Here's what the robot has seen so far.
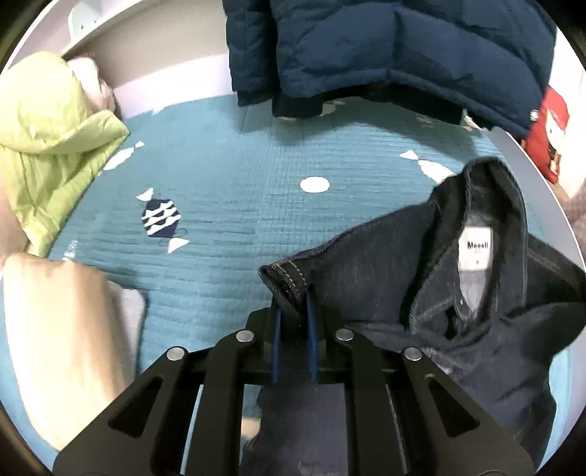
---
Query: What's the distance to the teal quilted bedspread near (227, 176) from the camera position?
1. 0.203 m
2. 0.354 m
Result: 2
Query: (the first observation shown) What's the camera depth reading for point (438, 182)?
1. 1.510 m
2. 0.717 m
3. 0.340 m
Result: 3
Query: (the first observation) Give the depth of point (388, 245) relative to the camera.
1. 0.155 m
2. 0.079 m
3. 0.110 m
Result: 1
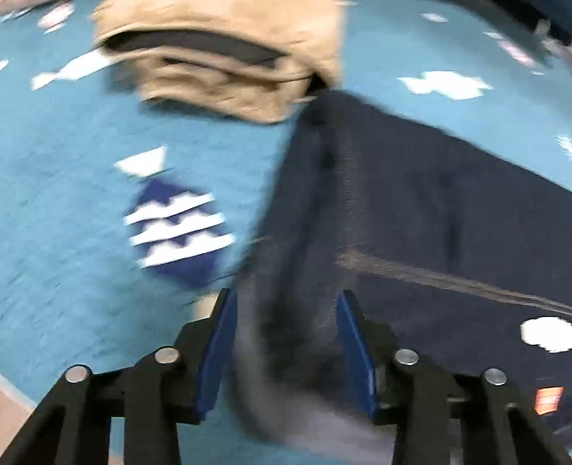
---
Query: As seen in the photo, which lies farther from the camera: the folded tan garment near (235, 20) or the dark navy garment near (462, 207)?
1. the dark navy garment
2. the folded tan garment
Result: 1
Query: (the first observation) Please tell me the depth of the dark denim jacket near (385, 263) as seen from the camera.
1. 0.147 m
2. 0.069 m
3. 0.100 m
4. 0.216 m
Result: 1
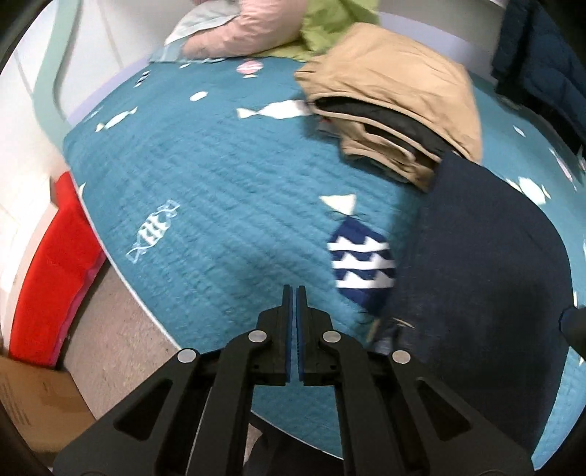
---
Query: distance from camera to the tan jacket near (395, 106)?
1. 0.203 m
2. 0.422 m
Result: 1
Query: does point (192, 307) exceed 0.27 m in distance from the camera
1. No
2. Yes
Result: 1
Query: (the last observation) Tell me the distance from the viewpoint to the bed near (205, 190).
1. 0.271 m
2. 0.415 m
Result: 1
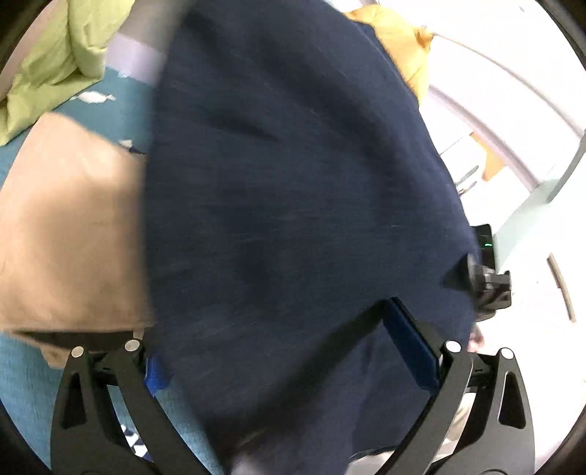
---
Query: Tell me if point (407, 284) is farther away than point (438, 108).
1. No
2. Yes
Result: 1
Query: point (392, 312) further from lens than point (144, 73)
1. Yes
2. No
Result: 2
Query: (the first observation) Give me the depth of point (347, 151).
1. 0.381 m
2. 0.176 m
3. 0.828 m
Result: 1
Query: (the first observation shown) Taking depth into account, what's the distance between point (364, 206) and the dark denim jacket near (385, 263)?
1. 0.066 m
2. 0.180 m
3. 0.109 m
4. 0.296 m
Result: 2
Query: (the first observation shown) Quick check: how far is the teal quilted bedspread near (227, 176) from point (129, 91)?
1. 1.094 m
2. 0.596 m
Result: 2
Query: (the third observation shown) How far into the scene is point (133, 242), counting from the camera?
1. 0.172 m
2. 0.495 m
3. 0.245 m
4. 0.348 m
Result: 3
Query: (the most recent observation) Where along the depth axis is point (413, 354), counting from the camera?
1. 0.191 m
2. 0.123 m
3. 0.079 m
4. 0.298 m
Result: 3
